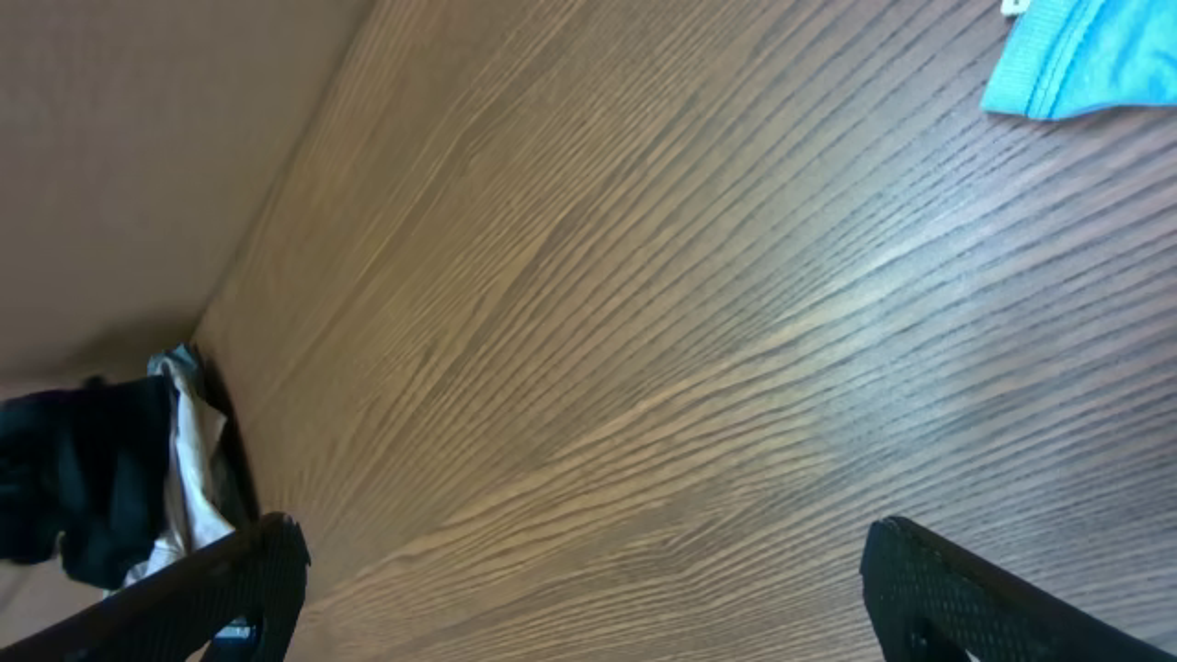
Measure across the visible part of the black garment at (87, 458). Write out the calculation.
Physical span ≈ 19.8 cm
Edges: (87, 388), (87, 582)
Span in the image = 582 - 388 = 194 px
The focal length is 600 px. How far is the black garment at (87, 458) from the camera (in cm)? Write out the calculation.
Distance = focal length × physical span / span in the image = 600 × 19.8 / 194 = 61.2 cm
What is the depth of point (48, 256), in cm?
52.3
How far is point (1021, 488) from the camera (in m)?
0.230
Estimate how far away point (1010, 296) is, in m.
0.227
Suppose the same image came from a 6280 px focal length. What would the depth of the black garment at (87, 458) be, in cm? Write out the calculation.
Distance = focal length × physical span / span in the image = 6280 × 19.8 / 194 = 640.9 cm
